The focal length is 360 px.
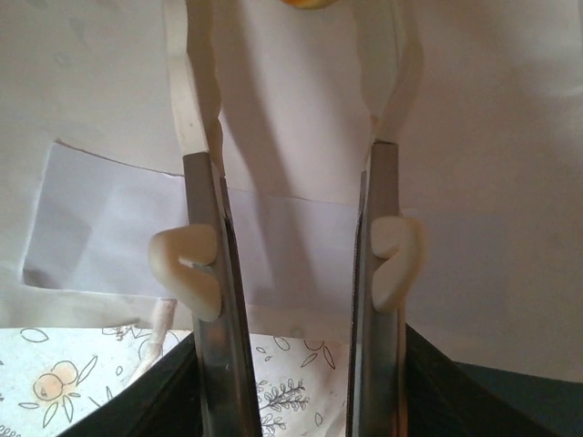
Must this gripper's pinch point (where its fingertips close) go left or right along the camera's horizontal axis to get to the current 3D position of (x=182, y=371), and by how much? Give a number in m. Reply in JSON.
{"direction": "left", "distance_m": 0.025}

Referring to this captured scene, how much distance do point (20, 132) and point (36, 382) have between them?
96 mm

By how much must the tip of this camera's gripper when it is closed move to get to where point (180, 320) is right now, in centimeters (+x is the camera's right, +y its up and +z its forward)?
(-4.8, -0.9, 4.9)

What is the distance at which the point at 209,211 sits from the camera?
0.091 meters

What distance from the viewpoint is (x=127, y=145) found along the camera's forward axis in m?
0.139

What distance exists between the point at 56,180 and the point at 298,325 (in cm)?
11.3

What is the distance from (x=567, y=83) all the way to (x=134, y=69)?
20.5 cm

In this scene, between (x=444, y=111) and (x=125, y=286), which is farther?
(x=444, y=111)

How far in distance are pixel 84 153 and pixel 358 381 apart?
5.04 inches

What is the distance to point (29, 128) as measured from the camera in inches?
5.22

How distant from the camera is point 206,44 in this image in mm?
140

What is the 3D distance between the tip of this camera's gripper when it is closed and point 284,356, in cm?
6.4

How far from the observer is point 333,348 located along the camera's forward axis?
6.22 inches

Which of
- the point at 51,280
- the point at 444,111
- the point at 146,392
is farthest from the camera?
the point at 444,111

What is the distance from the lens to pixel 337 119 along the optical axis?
0.508 feet

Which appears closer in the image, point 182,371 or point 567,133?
point 182,371

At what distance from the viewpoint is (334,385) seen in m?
0.159

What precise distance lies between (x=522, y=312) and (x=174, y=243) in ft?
0.571

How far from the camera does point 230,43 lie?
145 mm

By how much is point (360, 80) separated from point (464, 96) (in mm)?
52

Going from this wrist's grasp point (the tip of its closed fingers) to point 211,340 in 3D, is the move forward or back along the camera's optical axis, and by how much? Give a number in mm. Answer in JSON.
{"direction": "back", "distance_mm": 18}

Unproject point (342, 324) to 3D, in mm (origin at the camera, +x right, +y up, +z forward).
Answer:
(22, -46, 158)

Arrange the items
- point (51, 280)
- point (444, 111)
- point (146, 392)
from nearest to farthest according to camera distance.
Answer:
point (146, 392), point (51, 280), point (444, 111)

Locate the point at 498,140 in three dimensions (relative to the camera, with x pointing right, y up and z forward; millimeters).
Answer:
(100, 39, 170)

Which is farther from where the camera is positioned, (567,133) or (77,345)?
(567,133)

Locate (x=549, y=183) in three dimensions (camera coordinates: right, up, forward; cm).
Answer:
(12.9, 1.9, 17.7)

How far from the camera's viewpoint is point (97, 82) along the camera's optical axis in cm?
13.6
